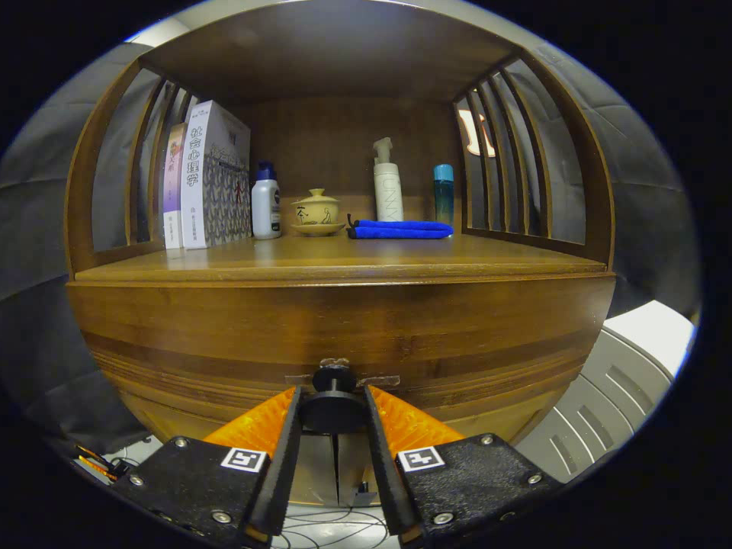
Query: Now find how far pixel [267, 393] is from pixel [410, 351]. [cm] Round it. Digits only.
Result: 10
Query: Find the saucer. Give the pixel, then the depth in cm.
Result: [318, 231], 35 centimeters
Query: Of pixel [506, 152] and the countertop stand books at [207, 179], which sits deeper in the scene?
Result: pixel [506, 152]
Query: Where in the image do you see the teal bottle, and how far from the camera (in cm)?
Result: [443, 191], 39 centimeters
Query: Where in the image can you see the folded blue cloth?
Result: [400, 229]
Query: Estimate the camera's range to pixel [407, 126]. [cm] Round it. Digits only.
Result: 43
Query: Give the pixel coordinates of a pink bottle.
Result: Not found
